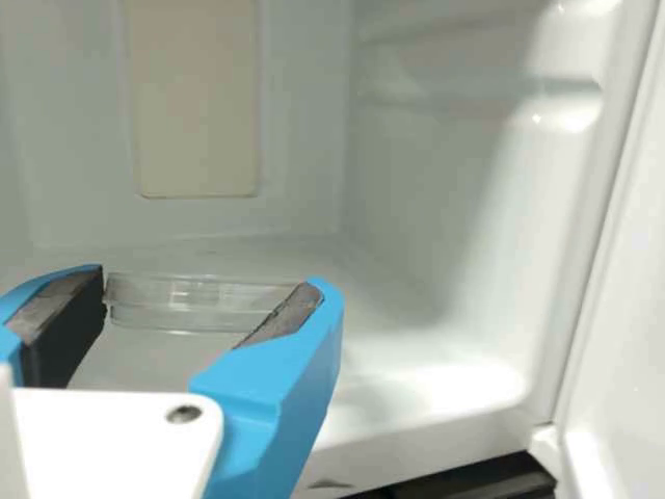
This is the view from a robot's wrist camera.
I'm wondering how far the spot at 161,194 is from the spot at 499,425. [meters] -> About 0.294 m
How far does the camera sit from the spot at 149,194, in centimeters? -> About 37.5 cm
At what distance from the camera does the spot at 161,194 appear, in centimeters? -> About 37.8 cm
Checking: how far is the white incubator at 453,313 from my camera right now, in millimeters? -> About 277 mm
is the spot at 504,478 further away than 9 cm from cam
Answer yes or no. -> Yes
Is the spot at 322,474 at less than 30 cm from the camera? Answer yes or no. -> Yes
